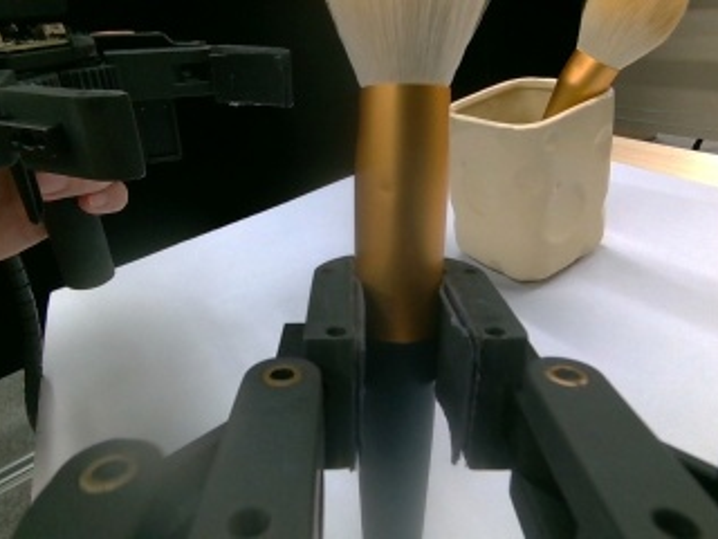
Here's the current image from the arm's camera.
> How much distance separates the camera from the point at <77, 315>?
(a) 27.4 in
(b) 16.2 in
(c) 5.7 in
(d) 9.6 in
(b) 16.2 in
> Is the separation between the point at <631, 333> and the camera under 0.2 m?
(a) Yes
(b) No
(b) No
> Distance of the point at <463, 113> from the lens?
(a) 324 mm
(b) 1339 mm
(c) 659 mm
(a) 324 mm
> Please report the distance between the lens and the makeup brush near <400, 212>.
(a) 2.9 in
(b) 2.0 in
(a) 2.9 in
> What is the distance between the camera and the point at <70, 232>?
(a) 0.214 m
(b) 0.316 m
(a) 0.214 m
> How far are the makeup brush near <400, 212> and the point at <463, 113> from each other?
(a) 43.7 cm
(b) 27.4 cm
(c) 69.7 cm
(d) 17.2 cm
(b) 27.4 cm
